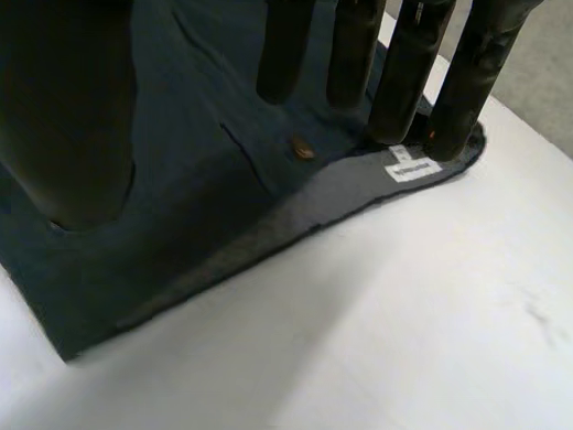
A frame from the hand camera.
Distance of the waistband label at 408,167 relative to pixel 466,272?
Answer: 0.097 metres.
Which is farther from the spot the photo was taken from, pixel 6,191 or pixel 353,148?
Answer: Pixel 353,148.
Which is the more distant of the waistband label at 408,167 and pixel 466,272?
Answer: The waistband label at 408,167.
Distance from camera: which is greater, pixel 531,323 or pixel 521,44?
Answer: Pixel 521,44.
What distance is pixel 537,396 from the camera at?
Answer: 0.260 metres.
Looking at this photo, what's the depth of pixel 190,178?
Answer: 0.248 metres.
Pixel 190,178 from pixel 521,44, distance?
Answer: 0.542 metres.
